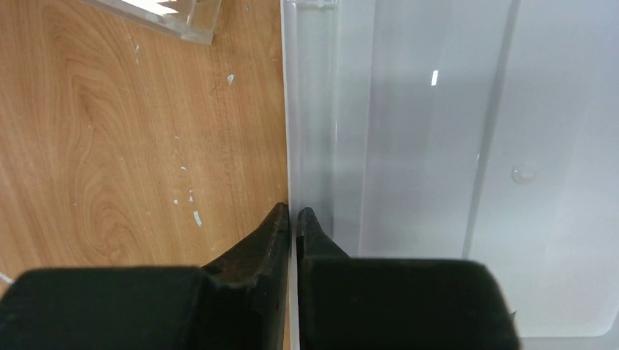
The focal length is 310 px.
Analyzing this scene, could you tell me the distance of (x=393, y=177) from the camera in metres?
0.149

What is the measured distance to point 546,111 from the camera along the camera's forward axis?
13.7 cm

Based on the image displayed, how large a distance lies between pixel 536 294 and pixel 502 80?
122 mm

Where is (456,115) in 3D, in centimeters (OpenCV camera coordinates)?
(6.7, -2.6, 13.8)

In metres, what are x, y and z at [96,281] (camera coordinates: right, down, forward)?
(-0.022, 0.011, 0.033)

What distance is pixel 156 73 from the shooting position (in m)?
0.132

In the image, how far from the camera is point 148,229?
0.158m

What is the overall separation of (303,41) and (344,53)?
0.018 meters

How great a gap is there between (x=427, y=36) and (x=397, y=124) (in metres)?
0.037

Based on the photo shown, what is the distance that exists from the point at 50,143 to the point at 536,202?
0.765 ft

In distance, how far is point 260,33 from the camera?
0.127m

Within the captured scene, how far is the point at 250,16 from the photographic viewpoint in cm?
12.5

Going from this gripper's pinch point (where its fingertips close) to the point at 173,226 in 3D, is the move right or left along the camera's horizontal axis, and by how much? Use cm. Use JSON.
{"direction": "left", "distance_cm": 6.1}

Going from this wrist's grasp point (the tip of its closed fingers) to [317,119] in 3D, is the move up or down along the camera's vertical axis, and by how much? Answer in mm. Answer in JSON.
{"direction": "up", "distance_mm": 42}

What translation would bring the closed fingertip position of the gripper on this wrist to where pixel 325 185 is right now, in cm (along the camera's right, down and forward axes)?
(1.5, -1.2, 0.0)

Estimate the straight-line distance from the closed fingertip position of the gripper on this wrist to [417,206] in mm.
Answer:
61

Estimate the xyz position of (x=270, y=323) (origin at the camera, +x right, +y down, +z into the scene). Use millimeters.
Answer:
(-8, 33, 69)

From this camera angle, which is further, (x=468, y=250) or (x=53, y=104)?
(x=468, y=250)

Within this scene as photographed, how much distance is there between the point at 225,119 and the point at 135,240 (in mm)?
81

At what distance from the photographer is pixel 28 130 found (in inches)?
5.51

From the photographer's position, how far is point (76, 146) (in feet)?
0.468

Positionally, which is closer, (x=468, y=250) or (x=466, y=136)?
(x=466, y=136)

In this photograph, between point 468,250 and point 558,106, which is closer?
point 558,106

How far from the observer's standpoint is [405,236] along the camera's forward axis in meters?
0.160

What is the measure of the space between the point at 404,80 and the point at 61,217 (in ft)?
0.580
